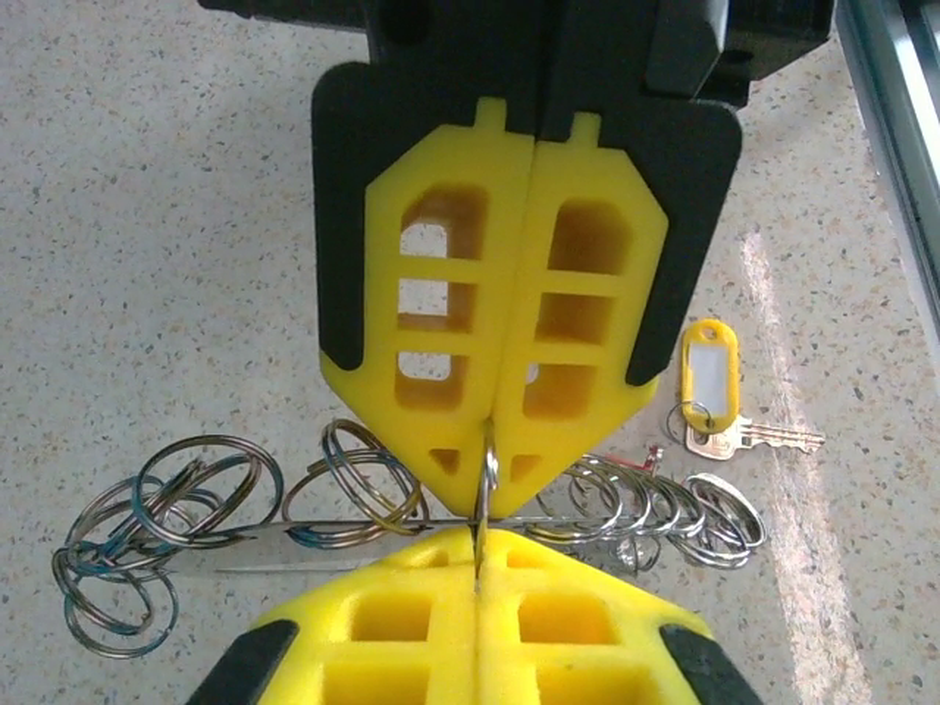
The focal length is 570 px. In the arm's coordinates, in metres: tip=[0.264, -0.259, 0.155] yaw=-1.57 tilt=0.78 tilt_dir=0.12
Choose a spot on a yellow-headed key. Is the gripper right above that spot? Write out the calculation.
Yellow-headed key: pixel (710, 385)
Going straight down, the gripper lands at: (519, 541)
Offset right in the image ≈ 0.080 m
Offset up in the image ≈ 0.062 m
Image right, in the arm's axes = (cos(yaw), sin(yaw)) = (cos(-1.57), sin(-1.57)) = (0.001, -1.000)
Image up, in the arm's axes = (-sin(yaw), cos(yaw)) = (1.000, 0.001)
Move = offset right × image right + offset up × image up = 0.080 × (0.001, -1.000) + 0.062 × (1.000, 0.001) = (0.062, -0.080) m
Target = tip + move = (0.264, -0.259) + (0.062, -0.080) = (0.326, -0.339) m
Distance to move = √(0.062² + (-0.080)²) = 0.101 m
Lined up (within 0.02 m)? 0.101 ≥ 0.02, so no
